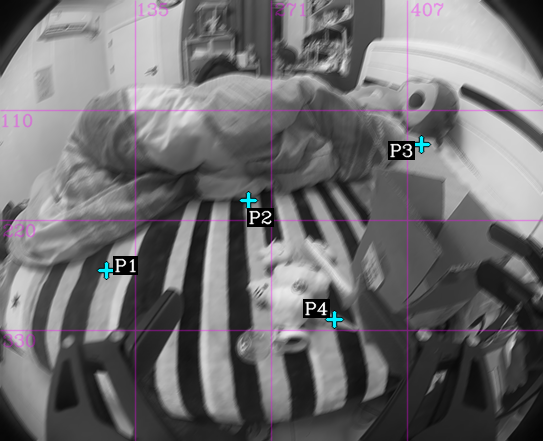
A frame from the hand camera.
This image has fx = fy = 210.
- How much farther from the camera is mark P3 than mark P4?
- 277 millimetres
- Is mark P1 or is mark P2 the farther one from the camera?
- Mark P2
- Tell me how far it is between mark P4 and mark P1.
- 405 millimetres
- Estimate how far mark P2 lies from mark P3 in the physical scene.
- 611 millimetres
